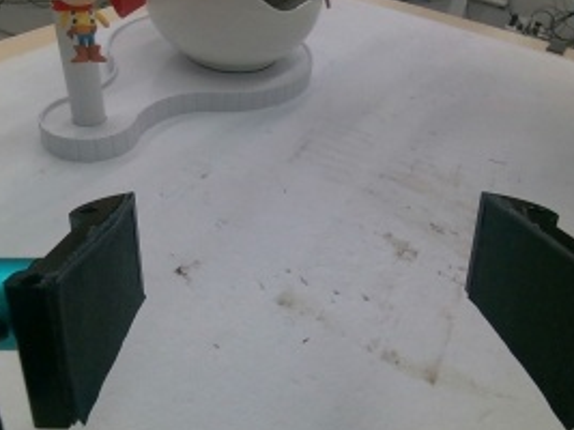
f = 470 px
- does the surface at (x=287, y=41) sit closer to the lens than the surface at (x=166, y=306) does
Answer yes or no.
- No.
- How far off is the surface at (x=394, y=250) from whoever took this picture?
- 25 centimeters.
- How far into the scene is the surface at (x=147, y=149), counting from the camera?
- 28 centimeters.
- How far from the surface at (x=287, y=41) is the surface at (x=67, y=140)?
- 17 centimeters.
